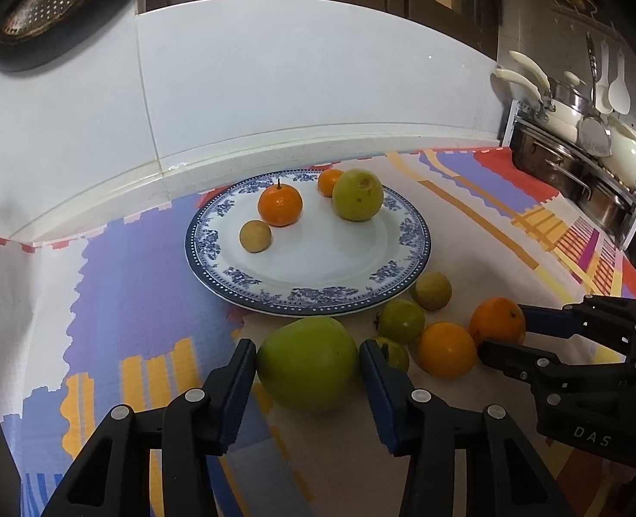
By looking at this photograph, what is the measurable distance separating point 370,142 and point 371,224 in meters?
0.181

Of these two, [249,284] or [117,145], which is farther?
[117,145]

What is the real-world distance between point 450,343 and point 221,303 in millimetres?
153

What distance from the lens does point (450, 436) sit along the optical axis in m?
0.053

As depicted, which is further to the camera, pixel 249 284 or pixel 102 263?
pixel 102 263

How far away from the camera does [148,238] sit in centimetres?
23.3

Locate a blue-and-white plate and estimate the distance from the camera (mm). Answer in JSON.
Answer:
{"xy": [414, 261], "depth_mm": 199}

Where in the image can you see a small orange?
[329, 182]

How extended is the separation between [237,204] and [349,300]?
0.168 metres

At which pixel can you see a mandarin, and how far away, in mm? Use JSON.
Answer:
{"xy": [280, 207], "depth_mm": 230}

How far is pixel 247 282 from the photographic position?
18.0 cm

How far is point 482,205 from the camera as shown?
0.310 metres

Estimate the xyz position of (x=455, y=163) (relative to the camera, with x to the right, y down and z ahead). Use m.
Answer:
(0.252, -0.177, 0.416)

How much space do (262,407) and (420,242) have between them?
0.583 ft

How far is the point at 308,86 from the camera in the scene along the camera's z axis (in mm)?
286

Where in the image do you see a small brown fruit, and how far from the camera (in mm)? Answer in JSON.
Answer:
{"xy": [255, 237], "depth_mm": 207}

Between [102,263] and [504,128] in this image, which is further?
[504,128]

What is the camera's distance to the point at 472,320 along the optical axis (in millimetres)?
149

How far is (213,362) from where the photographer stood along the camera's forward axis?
14.4cm

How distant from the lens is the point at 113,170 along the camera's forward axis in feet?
0.747

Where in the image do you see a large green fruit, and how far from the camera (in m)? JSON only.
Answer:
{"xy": [308, 363], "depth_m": 0.096}

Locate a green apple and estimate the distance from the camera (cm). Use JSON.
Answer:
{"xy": [357, 195], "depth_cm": 22.7}

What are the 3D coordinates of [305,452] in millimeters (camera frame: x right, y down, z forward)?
(-6, 97, 107)
